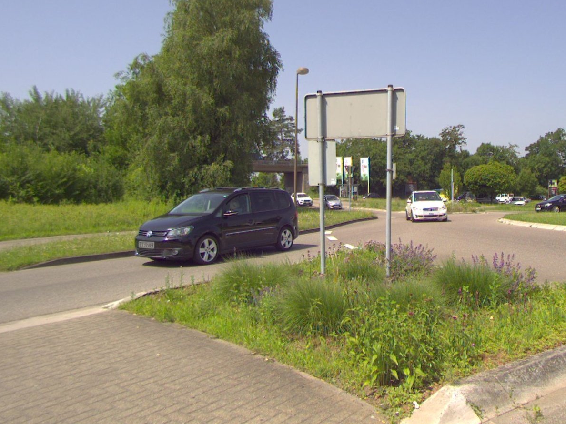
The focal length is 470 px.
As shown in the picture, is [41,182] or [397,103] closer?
[397,103]

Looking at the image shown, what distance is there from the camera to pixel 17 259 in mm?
10937

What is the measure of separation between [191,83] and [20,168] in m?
11.1

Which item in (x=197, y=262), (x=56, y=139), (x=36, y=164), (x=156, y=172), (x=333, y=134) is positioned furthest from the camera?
(x=56, y=139)

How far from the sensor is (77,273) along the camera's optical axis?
9.43m

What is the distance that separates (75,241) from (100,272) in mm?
5320

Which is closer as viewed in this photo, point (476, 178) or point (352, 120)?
point (352, 120)

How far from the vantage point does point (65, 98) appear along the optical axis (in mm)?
70545

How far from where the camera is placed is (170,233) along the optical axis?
10.8 m

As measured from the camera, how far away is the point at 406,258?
7.61m

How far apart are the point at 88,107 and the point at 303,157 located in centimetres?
7502

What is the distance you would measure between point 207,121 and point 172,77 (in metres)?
3.48

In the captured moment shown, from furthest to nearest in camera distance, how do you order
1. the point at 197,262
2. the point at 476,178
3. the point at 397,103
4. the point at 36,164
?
the point at 476,178 → the point at 36,164 → the point at 197,262 → the point at 397,103

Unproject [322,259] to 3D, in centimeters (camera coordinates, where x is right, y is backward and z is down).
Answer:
(79, -906, 88)

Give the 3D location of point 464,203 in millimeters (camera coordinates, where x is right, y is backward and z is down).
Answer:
(15702, -38992, -670)

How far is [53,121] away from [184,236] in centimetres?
6667

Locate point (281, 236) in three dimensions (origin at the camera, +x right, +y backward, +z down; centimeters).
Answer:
(0, -1263, 63)

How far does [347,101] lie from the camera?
7.71m

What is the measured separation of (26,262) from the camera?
1111 cm

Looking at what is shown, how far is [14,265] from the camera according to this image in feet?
35.4

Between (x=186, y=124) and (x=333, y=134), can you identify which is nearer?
(x=333, y=134)

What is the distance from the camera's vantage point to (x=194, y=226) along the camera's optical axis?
34.7 ft

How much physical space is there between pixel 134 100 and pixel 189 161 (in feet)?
16.5
